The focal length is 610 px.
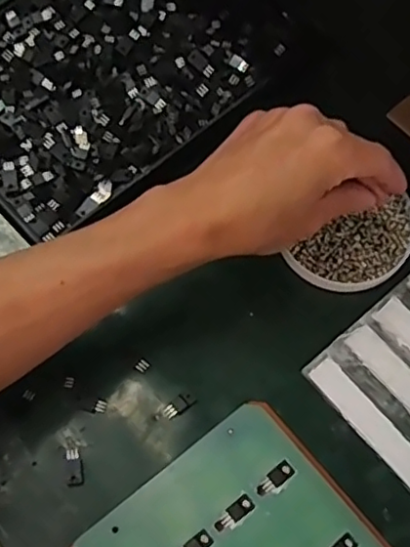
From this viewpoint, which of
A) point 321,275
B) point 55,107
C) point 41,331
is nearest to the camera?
point 41,331

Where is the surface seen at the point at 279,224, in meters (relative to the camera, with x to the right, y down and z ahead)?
(0.042, -0.027, 0.349)

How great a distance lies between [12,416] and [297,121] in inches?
10.13

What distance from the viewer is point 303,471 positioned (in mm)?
359

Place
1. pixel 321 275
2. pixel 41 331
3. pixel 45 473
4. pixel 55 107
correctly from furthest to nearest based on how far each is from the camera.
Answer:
pixel 55 107
pixel 321 275
pixel 45 473
pixel 41 331

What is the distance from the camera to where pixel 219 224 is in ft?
1.137

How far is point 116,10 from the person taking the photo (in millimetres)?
532

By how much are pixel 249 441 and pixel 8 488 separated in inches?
6.18

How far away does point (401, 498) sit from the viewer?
0.378 meters

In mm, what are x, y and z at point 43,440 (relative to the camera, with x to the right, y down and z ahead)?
(-107, 110, 393)

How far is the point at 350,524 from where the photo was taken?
347 mm

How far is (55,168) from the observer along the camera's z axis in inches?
18.26

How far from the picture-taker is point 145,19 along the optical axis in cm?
53.3

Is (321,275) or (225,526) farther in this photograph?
(321,275)

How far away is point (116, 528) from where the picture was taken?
1.131ft

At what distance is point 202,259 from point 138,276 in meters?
0.037

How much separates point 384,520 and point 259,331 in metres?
0.148

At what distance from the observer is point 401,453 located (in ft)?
1.255

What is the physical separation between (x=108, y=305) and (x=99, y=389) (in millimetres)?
84

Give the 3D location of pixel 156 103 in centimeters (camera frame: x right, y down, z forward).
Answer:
(-3.7, -12.7, 48.7)

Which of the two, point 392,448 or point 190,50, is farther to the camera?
point 190,50

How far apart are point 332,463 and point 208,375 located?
0.100m
